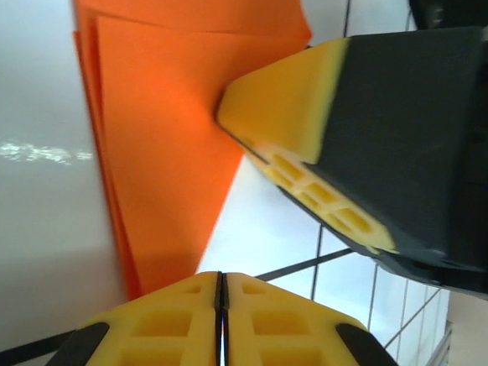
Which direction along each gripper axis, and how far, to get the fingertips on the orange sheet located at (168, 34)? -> Left by 16 millimetres, up by 64 millimetres, forward by 30 millimetres
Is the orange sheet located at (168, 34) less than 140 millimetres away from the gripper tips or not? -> Yes
